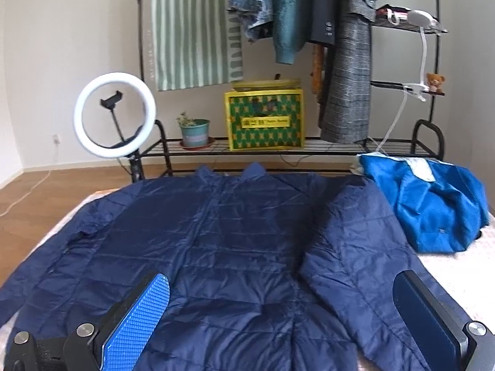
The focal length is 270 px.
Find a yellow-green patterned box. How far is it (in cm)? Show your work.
Location: (263, 122)
Edges: (226, 119), (303, 117)
Size in the image = sqrt((303 - 226)^2 + (119 - 117)^2) = 77 px
Physical size: about 32.5 cm
Distance = focal length * physical size / size in the image = 270 * 32.5 / 77 = 114.0 cm
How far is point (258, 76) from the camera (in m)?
1.157
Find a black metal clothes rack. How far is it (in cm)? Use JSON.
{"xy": [437, 53], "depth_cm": 95.1}
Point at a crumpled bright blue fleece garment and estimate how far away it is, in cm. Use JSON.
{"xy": [434, 206], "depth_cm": 44.4}
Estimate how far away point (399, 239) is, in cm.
40.7
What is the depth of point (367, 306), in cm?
31.4
